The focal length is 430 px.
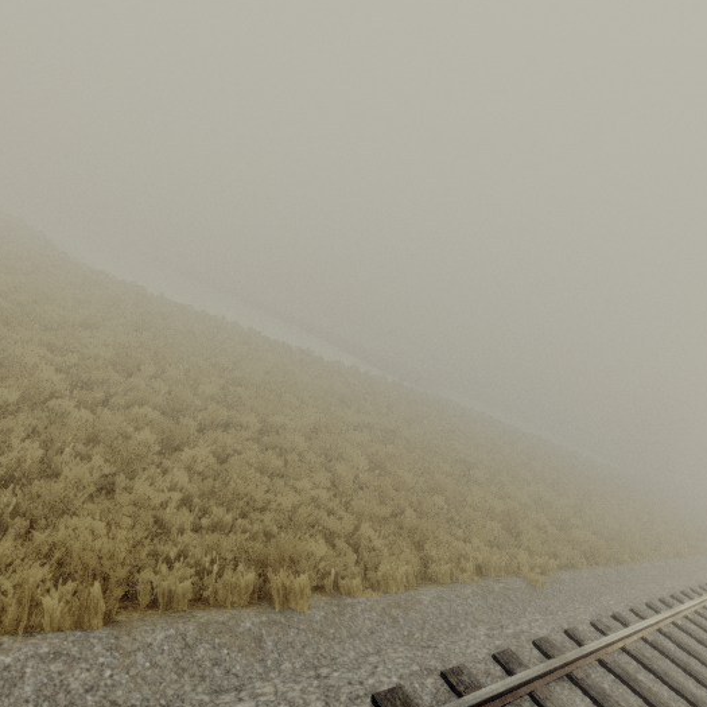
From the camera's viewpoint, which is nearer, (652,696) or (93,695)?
(93,695)

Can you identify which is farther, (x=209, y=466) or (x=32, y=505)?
(x=209, y=466)

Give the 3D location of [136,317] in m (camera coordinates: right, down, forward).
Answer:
(-9.31, -1.55, 19.36)

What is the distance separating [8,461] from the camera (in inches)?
244

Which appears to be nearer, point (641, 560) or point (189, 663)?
point (189, 663)

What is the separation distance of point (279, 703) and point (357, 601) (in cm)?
220

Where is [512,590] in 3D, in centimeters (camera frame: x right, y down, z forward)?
(297, 441, 786)

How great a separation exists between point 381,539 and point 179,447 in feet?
14.5

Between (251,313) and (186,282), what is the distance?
10113 mm

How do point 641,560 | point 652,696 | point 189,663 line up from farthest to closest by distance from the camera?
point 641,560
point 652,696
point 189,663

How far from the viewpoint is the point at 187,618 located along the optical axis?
15.0 ft

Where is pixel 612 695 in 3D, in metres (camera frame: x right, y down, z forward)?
(3.52, 4.65, 5.68)

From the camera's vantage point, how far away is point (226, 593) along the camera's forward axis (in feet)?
17.5

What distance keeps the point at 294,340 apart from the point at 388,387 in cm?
1544

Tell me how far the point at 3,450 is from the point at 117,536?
8.53ft

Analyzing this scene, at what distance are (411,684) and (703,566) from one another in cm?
1888

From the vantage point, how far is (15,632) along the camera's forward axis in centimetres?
396

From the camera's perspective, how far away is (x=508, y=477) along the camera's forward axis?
17727mm

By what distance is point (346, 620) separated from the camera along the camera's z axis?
5325mm

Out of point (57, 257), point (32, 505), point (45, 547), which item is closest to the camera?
point (45, 547)

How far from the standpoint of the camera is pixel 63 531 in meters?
4.77

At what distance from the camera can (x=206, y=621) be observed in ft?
15.0
